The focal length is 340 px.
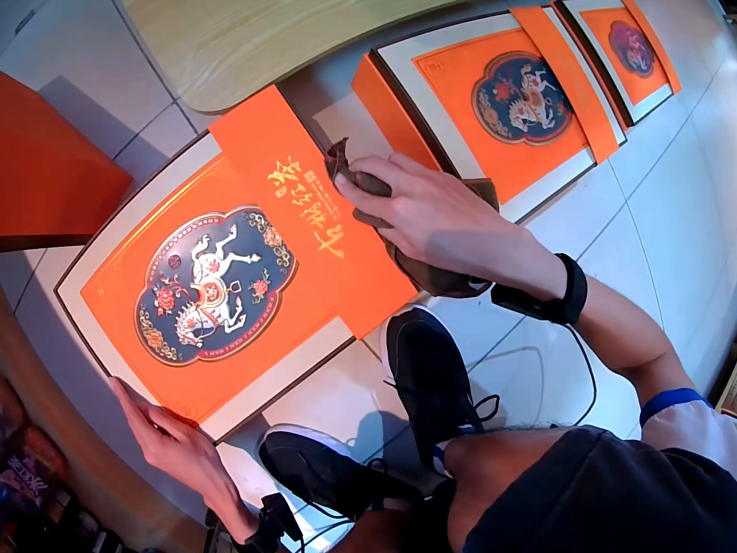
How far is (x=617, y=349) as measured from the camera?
0.256m

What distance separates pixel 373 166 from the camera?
28.9 centimetres

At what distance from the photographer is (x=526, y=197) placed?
378mm

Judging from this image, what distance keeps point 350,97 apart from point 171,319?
1.184ft

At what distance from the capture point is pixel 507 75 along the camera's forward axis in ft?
1.159

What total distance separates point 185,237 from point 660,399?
1.512ft

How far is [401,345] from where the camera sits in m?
0.426

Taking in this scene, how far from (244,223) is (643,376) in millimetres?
431

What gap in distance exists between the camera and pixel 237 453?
1.444 ft

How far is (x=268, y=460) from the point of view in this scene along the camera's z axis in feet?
1.335

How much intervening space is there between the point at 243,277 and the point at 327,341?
0.108 m

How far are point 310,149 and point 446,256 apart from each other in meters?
0.172

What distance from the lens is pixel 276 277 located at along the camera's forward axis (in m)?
0.326

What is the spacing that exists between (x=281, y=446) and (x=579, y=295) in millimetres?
410

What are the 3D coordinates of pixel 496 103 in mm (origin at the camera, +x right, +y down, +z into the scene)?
(152, -217, 354)

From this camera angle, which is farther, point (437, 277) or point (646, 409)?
point (437, 277)

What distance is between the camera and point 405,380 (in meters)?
0.423

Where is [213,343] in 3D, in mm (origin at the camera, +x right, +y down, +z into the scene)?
(-163, 66, 318)

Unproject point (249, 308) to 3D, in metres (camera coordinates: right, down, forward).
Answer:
(-0.120, 0.031, 0.324)
